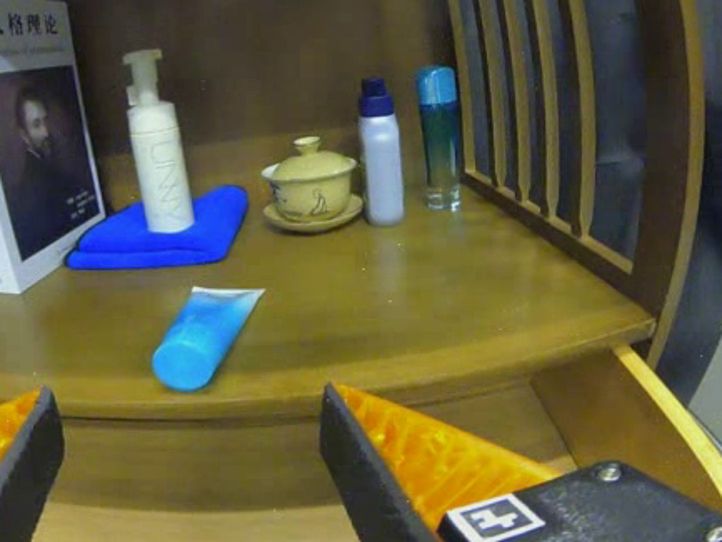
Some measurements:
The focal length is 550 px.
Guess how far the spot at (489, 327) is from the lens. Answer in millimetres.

314 millimetres

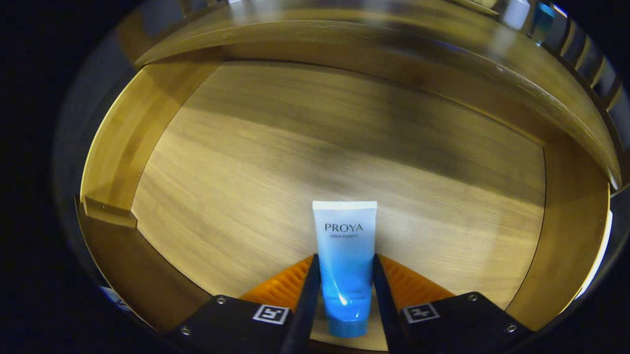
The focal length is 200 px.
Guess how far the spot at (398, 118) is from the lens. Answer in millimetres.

188 millimetres

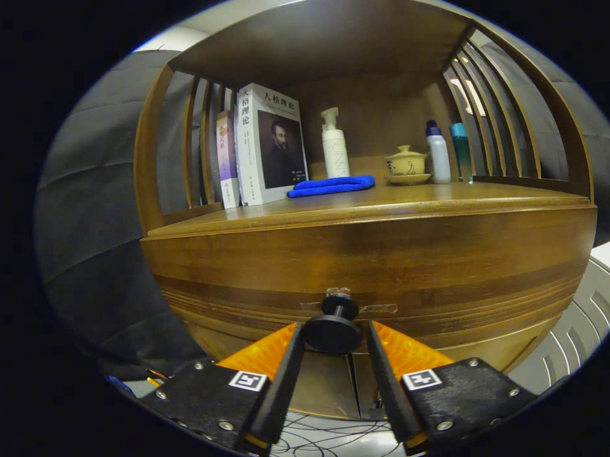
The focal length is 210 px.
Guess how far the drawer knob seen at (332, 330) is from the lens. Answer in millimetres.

116 millimetres

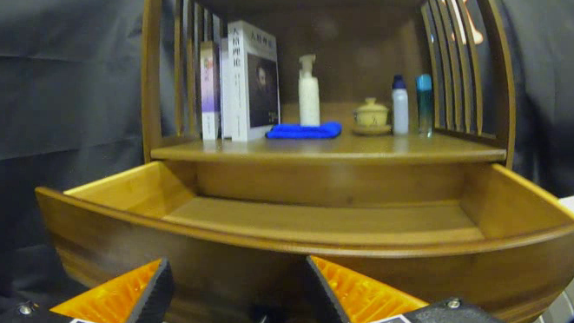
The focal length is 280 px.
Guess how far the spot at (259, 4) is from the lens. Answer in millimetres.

616 millimetres

